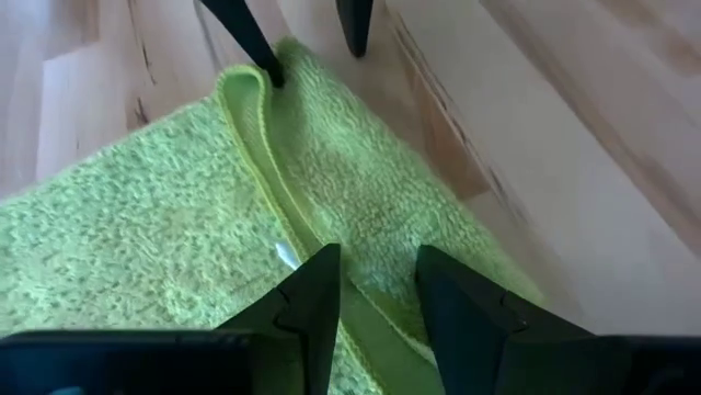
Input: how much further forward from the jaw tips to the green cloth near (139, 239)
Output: 0.016 metres
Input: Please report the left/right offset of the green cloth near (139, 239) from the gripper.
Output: 0.086 metres to the left
